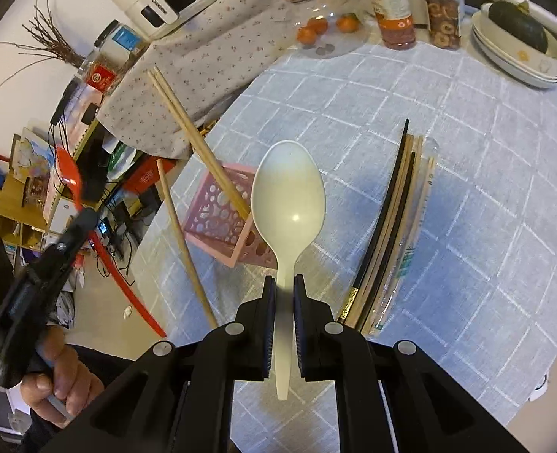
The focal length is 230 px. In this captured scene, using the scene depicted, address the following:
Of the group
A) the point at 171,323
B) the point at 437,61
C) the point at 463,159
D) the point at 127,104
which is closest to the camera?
the point at 463,159

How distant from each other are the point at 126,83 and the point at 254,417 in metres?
0.78

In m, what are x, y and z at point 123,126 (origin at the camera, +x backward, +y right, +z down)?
(-0.563, -0.484, -0.309)

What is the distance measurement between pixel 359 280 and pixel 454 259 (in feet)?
0.32

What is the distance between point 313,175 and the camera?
10.7 centimetres

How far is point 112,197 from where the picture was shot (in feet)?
2.90

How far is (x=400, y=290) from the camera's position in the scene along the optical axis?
19.1cm

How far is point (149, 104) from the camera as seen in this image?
1.785 feet

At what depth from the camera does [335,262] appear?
0.752 feet

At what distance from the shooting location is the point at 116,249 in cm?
94.3

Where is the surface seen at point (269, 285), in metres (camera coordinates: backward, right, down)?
(-0.107, -0.004, 0.027)

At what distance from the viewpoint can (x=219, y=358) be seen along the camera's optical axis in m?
0.06

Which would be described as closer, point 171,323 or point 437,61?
point 437,61

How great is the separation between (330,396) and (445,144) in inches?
11.59

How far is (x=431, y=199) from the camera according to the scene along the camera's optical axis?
19.5 cm

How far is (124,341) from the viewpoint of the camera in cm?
83.6

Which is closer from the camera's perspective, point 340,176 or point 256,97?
point 340,176

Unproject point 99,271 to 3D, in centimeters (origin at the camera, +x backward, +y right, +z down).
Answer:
(-109.4, -108.9, 26.9)

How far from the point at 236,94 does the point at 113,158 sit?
0.55 metres

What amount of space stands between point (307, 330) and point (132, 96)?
72.7 centimetres

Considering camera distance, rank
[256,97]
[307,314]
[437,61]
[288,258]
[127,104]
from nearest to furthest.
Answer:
[307,314] → [288,258] → [437,61] → [256,97] → [127,104]

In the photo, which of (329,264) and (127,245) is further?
(127,245)

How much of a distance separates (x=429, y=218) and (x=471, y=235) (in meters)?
0.05
